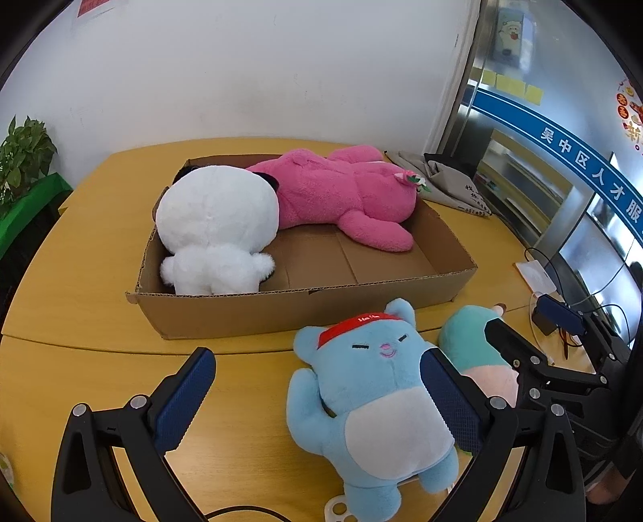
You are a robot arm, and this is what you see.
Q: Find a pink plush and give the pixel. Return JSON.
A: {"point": [342, 193]}
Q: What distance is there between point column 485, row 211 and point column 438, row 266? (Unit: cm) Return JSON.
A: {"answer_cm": 45.3}
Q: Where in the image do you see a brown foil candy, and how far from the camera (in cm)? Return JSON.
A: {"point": null, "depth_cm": null}
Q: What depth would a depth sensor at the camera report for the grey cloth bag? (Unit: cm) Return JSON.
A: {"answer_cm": 63.7}
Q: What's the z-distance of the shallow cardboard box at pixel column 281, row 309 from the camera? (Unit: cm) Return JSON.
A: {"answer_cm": 24.6}
